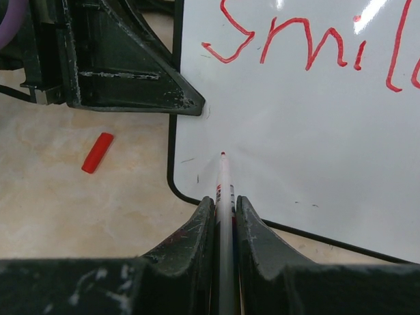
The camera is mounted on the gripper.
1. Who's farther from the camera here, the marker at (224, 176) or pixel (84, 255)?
Pixel (84, 255).
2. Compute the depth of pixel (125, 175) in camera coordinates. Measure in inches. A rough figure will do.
About 11 in.
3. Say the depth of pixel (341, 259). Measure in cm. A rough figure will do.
About 24 cm.
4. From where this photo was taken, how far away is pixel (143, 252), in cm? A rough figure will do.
About 26 cm.
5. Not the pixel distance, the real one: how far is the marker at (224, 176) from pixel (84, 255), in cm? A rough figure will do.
About 16 cm.
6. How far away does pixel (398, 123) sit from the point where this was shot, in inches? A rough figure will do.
About 7 in.
